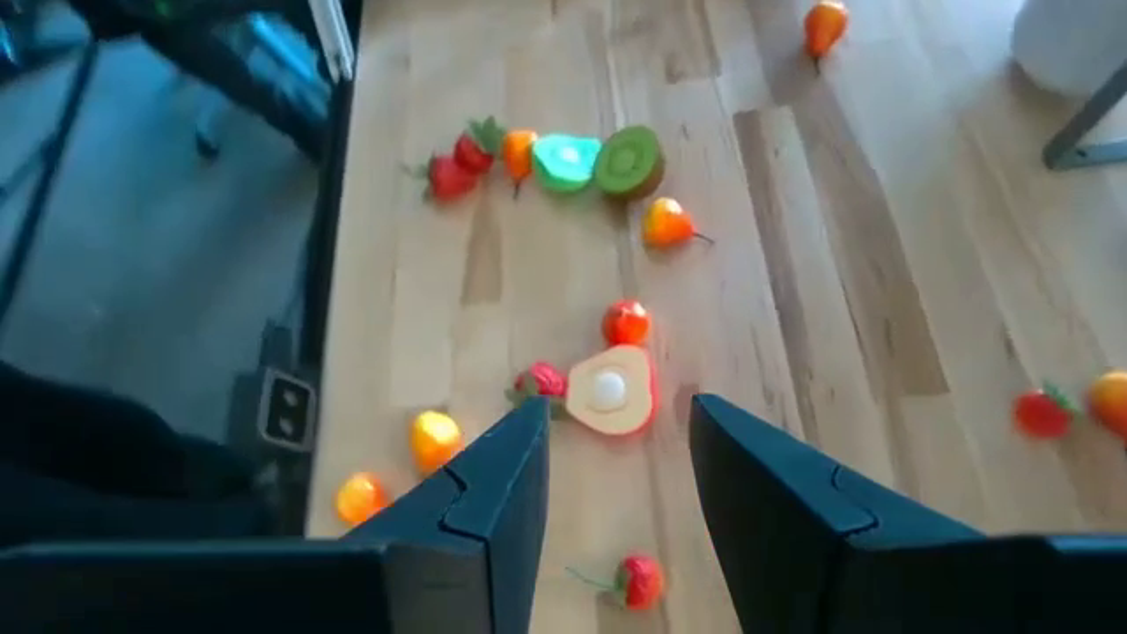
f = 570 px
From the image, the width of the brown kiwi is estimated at 4.8 cm.
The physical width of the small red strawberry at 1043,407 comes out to 2.9 cm.
